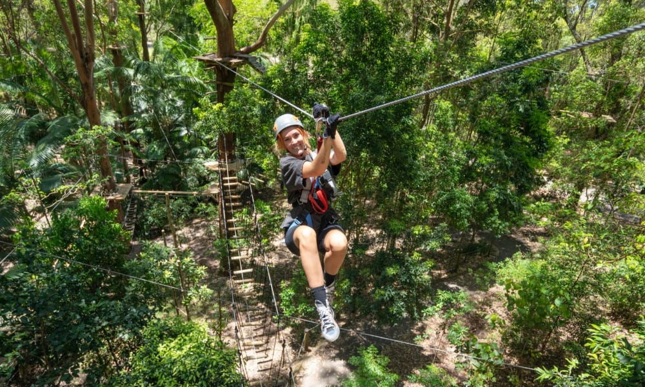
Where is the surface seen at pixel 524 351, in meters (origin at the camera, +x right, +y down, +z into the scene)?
(3.39, 2.66, 5.72)

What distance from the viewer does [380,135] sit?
5.43 m

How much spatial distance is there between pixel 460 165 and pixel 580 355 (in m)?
3.75

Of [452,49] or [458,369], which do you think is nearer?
[458,369]

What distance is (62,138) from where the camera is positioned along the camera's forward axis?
8109 millimetres

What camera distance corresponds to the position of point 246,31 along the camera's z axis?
34.6ft

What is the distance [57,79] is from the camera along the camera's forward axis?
7020 millimetres

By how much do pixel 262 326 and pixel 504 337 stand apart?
4688 millimetres

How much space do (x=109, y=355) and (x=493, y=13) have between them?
10188mm

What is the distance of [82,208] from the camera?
5.37 meters

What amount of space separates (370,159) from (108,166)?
5.70 m

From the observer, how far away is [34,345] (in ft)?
12.8

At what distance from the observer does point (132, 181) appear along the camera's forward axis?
38.3ft

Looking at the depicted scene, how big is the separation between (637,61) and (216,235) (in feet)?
39.2

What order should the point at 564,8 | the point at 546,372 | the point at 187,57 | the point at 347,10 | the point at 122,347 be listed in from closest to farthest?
1. the point at 546,372
2. the point at 122,347
3. the point at 347,10
4. the point at 564,8
5. the point at 187,57

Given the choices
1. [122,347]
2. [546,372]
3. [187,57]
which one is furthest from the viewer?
[187,57]

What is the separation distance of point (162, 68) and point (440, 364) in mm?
10743

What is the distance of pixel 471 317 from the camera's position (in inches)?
286

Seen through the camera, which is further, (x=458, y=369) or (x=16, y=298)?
(x=458, y=369)

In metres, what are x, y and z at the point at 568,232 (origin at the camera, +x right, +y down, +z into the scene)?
(4.10, 0.65, 5.68)

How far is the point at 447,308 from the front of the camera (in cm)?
736

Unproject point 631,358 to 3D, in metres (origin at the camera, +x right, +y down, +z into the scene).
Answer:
(2.66, 1.42, 2.94)
